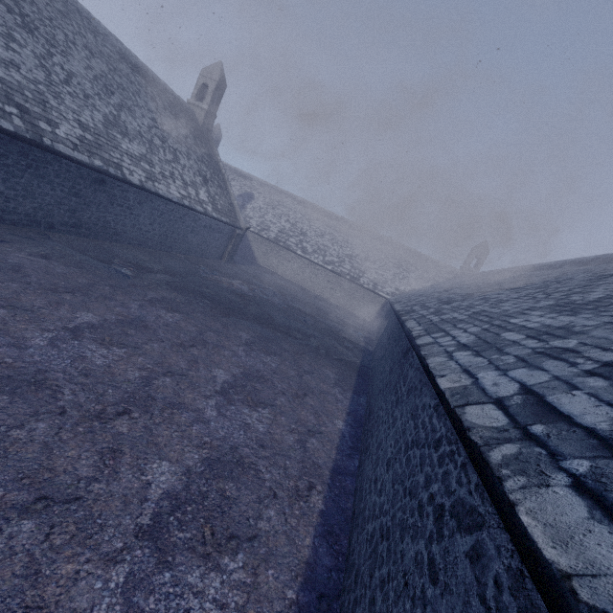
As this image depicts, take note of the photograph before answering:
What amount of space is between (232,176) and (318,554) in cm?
4090

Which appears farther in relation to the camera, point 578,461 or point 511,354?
point 511,354

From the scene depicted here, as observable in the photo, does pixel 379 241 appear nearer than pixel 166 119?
No

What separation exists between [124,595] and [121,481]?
4.18 feet

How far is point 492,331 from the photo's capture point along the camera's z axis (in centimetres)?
536

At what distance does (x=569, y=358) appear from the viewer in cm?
328

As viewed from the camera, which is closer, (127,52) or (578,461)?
(578,461)

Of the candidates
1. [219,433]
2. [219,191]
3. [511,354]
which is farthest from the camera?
[219,191]

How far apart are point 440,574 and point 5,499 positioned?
162 inches

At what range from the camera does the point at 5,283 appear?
680 centimetres

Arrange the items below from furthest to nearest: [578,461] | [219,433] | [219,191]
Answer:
[219,191]
[219,433]
[578,461]

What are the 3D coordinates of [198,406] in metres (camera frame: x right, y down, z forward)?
(-2.08, 1.93, 5.92)

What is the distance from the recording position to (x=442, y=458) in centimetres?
307

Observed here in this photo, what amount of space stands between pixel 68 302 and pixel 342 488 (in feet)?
24.3

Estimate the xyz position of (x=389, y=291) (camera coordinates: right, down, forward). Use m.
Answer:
(8.33, -1.49, 30.81)

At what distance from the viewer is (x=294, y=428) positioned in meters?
6.73

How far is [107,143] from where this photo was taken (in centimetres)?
1277

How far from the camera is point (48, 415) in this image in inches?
167

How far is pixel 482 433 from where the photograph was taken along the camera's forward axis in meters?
2.32

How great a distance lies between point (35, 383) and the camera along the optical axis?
15.3 feet

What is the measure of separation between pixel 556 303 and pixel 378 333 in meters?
14.5

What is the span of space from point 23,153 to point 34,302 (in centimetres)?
634

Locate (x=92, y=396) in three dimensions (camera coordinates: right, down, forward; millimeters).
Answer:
(-3446, 1442, 4934)
